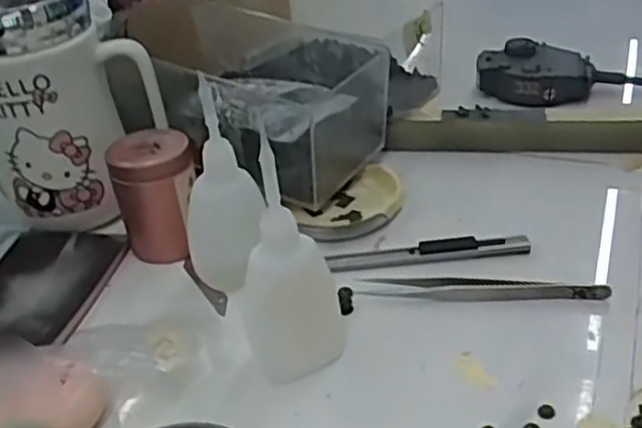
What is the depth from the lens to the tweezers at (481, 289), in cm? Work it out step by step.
Opposite edges: (354, 290), (611, 290)
Physical size parallel to the image plane ≈ 13.3 cm
Size in pixels = 611 - 354 = 257 px
Focal length ≈ 740 px
Depth = focal length * physical size / size in pixels = 740 * 13.3 / 257 = 38.3 cm
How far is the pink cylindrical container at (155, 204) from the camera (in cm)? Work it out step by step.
Opposite edges: (142, 130), (177, 261)
Physical size parallel to the image plane ≈ 7.7 cm
Size in pixels = sqrt((177 - 142)^2 + (261 - 130)^2) = 136 px
Depth = focal length * physical size / size in pixels = 740 * 7.7 / 136 = 41.9 cm
